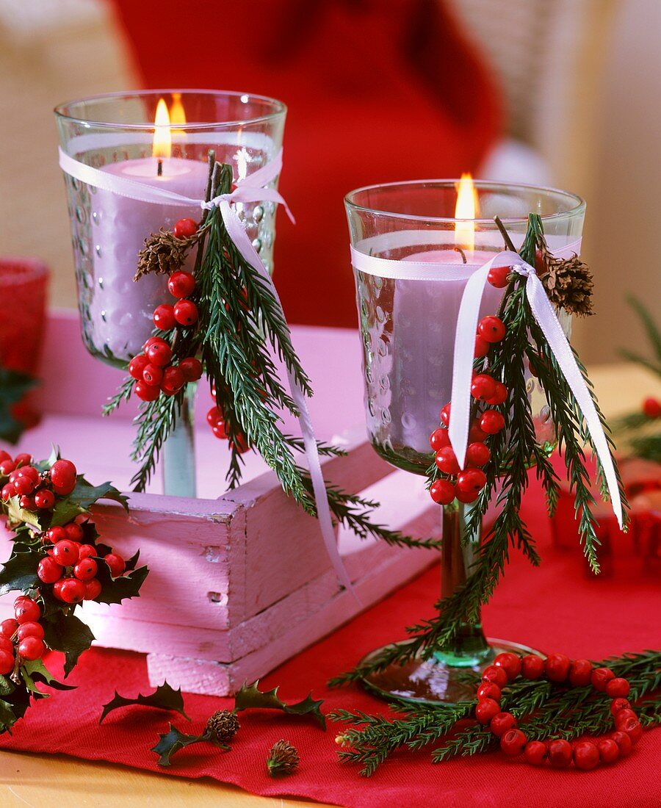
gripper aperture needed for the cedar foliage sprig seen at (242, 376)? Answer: about 7.0 centimetres
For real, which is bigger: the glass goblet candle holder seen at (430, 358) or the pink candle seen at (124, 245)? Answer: the glass goblet candle holder
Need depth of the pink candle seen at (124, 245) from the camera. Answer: about 61.6 centimetres
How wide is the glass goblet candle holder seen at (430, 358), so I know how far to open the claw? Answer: about 6.9 centimetres
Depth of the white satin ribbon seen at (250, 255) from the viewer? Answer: about 58.5 centimetres
